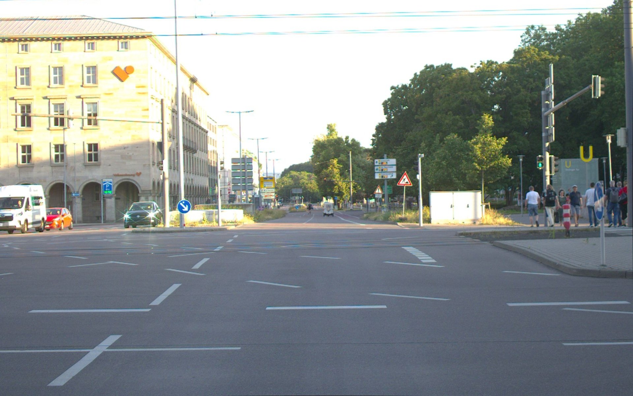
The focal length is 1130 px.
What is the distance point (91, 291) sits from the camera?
54.7 feet

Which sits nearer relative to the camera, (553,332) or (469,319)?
(553,332)

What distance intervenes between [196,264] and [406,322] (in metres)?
9.50

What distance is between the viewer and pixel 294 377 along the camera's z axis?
9.01m

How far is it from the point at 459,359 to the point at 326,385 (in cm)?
169

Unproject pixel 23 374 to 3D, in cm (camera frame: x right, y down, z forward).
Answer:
(-240, 147, 932)

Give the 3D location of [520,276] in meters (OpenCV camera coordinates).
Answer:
(3.23, 1.28, 17.76)

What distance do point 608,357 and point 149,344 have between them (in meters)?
4.31

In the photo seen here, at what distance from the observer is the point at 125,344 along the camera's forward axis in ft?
35.9

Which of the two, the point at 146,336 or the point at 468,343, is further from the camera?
the point at 146,336

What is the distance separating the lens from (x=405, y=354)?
10.0 meters

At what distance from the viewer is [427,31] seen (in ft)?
98.1

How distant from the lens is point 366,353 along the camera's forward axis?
33.2 feet

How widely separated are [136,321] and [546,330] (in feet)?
15.0

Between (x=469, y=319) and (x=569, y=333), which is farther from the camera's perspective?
(x=469, y=319)

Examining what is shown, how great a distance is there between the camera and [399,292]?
51.1 ft

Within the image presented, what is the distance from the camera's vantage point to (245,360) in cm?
998

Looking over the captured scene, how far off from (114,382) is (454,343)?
11.4 ft

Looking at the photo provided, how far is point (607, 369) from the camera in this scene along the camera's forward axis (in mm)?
9182

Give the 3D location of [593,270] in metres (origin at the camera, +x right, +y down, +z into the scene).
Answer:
(4.25, 1.15, 17.22)

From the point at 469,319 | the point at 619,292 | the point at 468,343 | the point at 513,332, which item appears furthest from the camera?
the point at 619,292

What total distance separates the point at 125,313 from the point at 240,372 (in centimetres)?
472

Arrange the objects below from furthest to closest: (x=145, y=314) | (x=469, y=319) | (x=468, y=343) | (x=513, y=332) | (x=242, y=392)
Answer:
(x=145, y=314), (x=469, y=319), (x=513, y=332), (x=468, y=343), (x=242, y=392)
